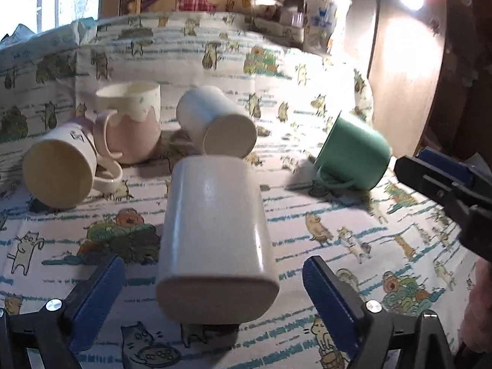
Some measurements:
If the image is revealed gradually from the bottom up, which of the white cup at (218,276) or the beige cup at (128,122) appears last? -> The beige cup
Calling sorted(objects, key=lambda o: o.y) on pixel coordinates with y pointing down, which is last, the white cup at (218,276) or the beige cup at (128,122)? -> The white cup
Asked which side of the white cup at (218,276) the mug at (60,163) is on, which answer would be the truth, right or left? -> Left
Seen from behind a backlit sign showing this photo, does the mug appear to the left or right of the white cup at (218,276)? -> Right
